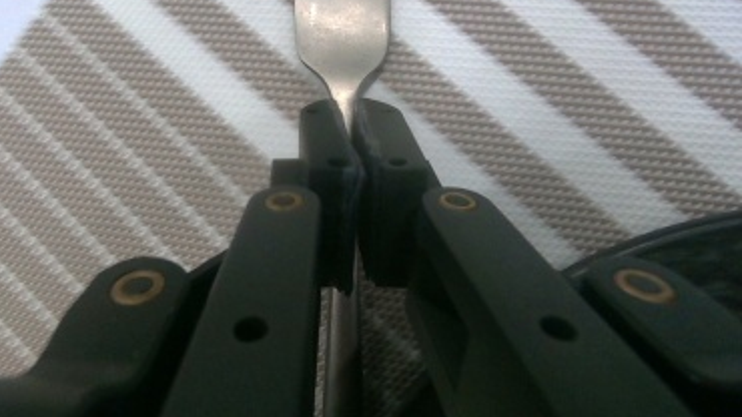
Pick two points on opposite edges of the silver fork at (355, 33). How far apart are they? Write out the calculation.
Physical size ≈ 2.3 cm
Edge pixels: (297, 33), (388, 33)
Size in pixels = 388 − 297 = 91 px
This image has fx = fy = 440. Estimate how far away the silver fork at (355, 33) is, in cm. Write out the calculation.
Distance from the camera = focal length × physical size ÷ size in pixels = 440 × 2.3 ÷ 91 = 11.1 cm
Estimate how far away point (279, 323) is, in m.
0.054
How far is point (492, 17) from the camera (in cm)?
10.6
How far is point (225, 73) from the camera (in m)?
0.113
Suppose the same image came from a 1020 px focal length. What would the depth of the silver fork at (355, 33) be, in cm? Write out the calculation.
Distance from the camera = focal length × physical size ÷ size in pixels = 1020 × 2.3 ÷ 91 = 25.8 cm
